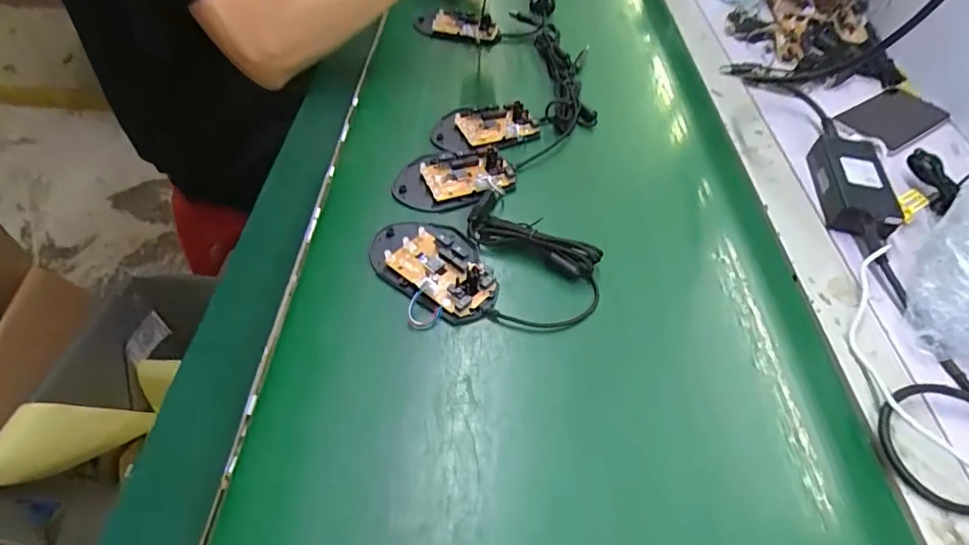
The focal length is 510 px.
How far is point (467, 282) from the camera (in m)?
0.379
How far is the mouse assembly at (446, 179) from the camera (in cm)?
45.9
